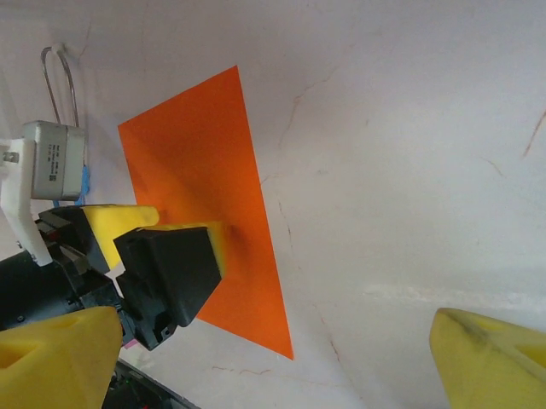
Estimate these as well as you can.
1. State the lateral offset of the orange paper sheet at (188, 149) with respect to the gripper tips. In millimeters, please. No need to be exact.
left by 66 mm
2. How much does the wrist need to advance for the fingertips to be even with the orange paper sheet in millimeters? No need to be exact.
180 mm
